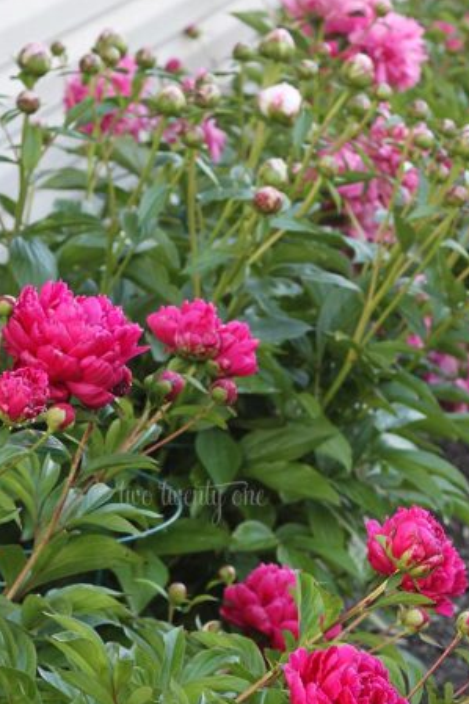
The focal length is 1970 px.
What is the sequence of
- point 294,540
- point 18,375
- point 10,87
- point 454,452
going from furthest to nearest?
point 454,452
point 10,87
point 294,540
point 18,375

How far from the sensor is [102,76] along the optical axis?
2.98 meters

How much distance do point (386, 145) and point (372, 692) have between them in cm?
212

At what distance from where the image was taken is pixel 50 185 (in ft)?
10.5

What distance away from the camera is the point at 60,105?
3.87 meters

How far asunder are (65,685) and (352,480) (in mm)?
1140

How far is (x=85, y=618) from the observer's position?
2.21 meters

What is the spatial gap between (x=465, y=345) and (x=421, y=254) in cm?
26

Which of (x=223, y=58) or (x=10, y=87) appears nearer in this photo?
(x=10, y=87)

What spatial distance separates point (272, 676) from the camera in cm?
173

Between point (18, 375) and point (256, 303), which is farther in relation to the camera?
point (256, 303)

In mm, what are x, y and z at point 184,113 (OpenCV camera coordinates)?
(-71, -338, 2800)

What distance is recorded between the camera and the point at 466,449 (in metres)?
4.66

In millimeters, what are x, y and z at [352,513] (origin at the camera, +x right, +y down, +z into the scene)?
(178, 244, 2973)

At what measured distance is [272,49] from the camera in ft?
9.41

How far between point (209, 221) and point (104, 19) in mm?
912

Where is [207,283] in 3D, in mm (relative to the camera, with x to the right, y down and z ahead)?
(-40, -104, 2971)

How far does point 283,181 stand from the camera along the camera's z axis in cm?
252

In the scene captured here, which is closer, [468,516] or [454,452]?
[468,516]

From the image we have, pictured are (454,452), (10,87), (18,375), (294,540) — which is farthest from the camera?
(454,452)

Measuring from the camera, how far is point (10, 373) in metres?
1.62

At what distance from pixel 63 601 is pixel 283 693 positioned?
239 mm

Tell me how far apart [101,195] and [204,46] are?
3.92 feet
